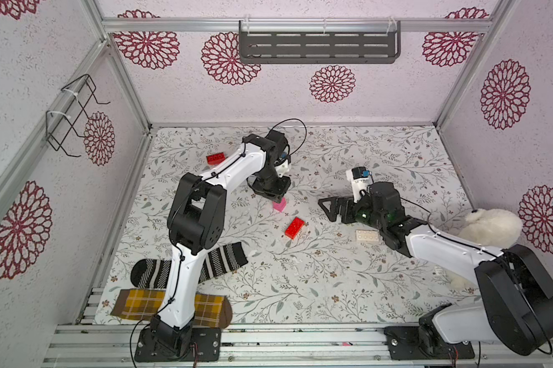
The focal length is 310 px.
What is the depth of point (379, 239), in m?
0.918
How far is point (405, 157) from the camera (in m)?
1.137
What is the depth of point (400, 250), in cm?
66.9
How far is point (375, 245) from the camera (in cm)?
92.0
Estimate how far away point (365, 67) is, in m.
1.095
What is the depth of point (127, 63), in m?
1.064
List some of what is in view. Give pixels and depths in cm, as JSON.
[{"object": "red flat lego brick", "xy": [297, 225], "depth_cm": 94.6}, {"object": "yellow brown plaid sock", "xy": [212, 311], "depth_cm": 80.4}, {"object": "cream lego plate", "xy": [360, 235], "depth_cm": 92.4}]
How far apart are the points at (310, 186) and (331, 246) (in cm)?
22.0
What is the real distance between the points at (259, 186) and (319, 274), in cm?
29.9
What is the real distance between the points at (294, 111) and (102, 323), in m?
0.911
